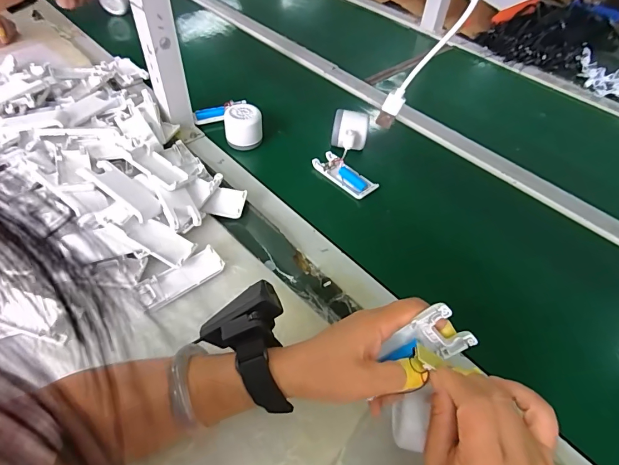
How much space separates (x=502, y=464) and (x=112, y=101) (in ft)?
2.203

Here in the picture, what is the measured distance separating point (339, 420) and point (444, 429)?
0.387 ft

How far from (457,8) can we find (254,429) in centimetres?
109.0

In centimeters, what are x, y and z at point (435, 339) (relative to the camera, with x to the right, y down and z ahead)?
(9.8, 8.4, 30.8)

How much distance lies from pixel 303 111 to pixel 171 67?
0.948ft

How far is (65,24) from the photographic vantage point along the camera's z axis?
2.775 ft

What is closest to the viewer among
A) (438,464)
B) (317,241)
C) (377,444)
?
(438,464)

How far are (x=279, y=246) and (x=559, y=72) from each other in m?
0.778

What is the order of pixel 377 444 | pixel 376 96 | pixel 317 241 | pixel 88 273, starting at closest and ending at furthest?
pixel 377 444 → pixel 88 273 → pixel 317 241 → pixel 376 96

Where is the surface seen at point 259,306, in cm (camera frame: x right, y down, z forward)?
(-4.2, 6.2, 32.3)

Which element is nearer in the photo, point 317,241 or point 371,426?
point 371,426

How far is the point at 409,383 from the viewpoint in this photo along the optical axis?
0.941ft

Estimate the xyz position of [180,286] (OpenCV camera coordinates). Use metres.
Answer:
(-0.148, 0.062, 0.444)

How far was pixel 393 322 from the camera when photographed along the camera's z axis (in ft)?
0.980

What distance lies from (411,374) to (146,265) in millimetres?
322

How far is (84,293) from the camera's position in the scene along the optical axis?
42.7cm

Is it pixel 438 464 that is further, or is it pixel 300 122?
pixel 300 122

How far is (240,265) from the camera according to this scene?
18.60 inches

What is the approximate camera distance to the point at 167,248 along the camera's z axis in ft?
1.522

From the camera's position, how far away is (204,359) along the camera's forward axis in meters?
0.321

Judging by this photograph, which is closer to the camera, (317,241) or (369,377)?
(369,377)

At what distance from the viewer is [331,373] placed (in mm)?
286

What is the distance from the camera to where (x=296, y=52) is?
2.865 ft
